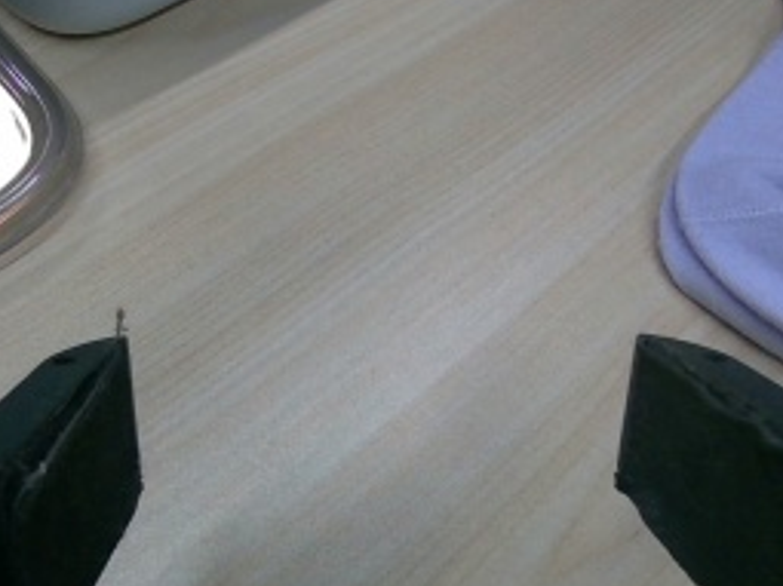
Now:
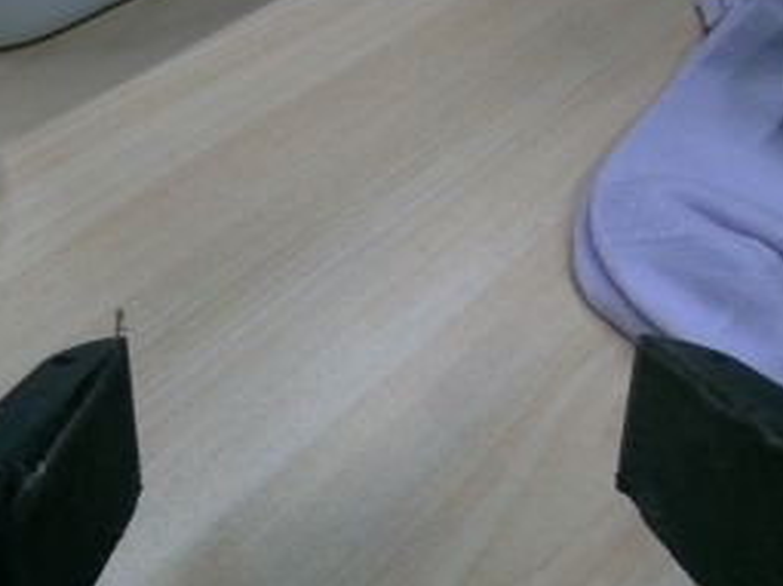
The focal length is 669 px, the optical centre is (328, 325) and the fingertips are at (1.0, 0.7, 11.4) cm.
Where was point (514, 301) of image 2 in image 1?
[598, 280]
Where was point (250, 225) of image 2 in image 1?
[336, 203]
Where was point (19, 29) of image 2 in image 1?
[112, 15]
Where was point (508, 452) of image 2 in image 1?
[595, 428]
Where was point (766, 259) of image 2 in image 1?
out of view
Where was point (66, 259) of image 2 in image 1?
[159, 233]
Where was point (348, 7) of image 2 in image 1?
out of view
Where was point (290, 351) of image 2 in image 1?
[378, 324]
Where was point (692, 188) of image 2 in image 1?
out of view
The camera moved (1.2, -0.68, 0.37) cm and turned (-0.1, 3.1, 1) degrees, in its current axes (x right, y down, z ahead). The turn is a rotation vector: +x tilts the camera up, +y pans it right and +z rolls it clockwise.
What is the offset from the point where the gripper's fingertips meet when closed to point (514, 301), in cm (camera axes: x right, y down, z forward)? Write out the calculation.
Same point in image 1: (598, 280)
Lens distortion: small
Without the rotation = (598, 280) rotated by (0.1, -3.1, -1) degrees = (556, 275)
Disparity in x = 556 - 514 = 42 px
Pixels from centre = 556 - 328 = 228 px
Depth = (focal length * move right - pixels from centre * move ahead) / disparity = (669 * 1.2 - 228 * 0.37) / 42 = (802.8 - 84.36) / 42 = 718.44 / 42 = 17.1 cm
Right of the camera = (x - centre x) * depth / focal length = (514 - 328) * 17.1 / 669 = 4.8 cm
Down from the camera = (y - centre y) * depth / focal length = (301 - 325) * 17.1 / 669 = -0.6 cm
From the fingertips = (right, down, depth) - fingertips = (4.8, -0.6, 17.1) - (1.0, 0.7, 11.4) = (3.8, -1.3, 5.7) cm
Is that point where the fingertips would close? no
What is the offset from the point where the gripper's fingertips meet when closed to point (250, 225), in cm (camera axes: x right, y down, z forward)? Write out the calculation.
Same point in image 1: (336, 203)
Lens distortion: small
Without the rotation = (336, 203) rotated by (0.1, -3.1, -1) degrees = (298, 202)
Disparity in x = 298 - 250 = 48 px
Pixels from centre = 298 - 328 = -30 px
Depth = (focal length * move right - pixels from centre * move ahead) / disparity = (669 * 1.2 - (-30) * 0.37) / 48 = (802.8 - (-11.1)) / 48 = 813.9 / 48 = 17.0 cm
Right of the camera = (x - centre x) * depth / focal length = (250 - 328) * 17.0 / 669 = -2.0 cm
Down from the camera = (y - centre y) * depth / focal length = (225 - 325) * 17.0 / 669 = -2.5 cm
From the fingertips = (right, down, depth) - fingertips = (-2.0, -2.5, 17.0) - (1.0, 0.7, 11.4) = (-3.0, -3.2, 5.6) cm
Is that point where the fingertips would close? no
